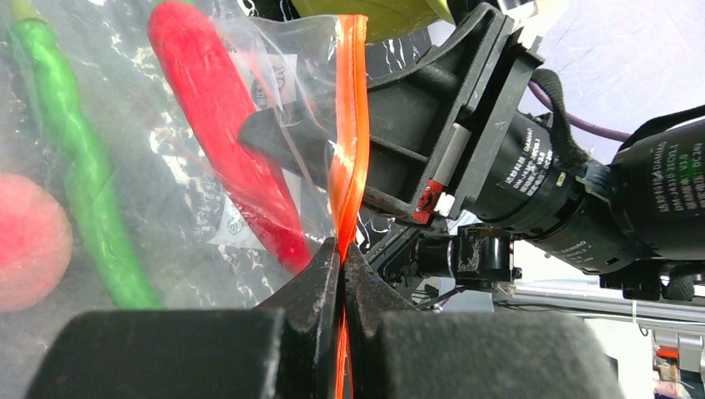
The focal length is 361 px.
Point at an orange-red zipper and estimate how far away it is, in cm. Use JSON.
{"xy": [350, 125], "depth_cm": 13.9}
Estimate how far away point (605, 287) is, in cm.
21.7
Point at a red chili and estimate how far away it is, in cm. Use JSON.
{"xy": [225, 125], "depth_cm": 15.9}
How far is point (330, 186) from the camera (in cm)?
13.8
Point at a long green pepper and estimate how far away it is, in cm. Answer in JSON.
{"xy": [84, 174], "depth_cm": 24.1}
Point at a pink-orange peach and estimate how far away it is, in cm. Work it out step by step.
Pixel: (29, 241)
Opposite edges: (35, 184), (35, 302)
Span in the image = 302 − 184 = 118 px
True span ≈ 7.3 cm
Distance = focal length × true span / span in the image = 361 × 7.3 / 118 = 22.3 cm
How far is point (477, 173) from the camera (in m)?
0.151
